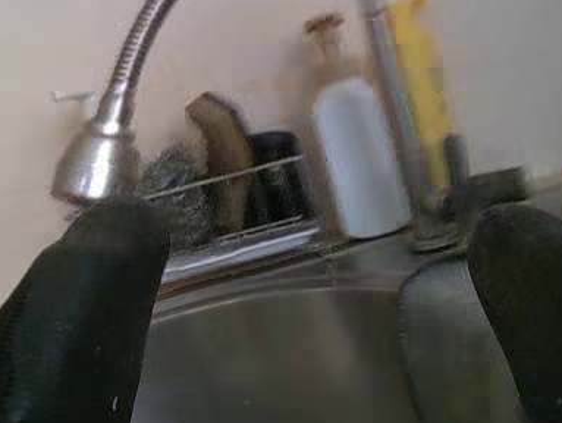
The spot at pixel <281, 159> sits 490 mm from the camera.
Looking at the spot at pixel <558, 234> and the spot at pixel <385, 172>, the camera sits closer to the spot at pixel <558, 234>.
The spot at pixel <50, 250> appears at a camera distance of 78 mm.
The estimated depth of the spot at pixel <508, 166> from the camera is 552 mm.
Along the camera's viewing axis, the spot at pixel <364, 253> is 473 mm out.
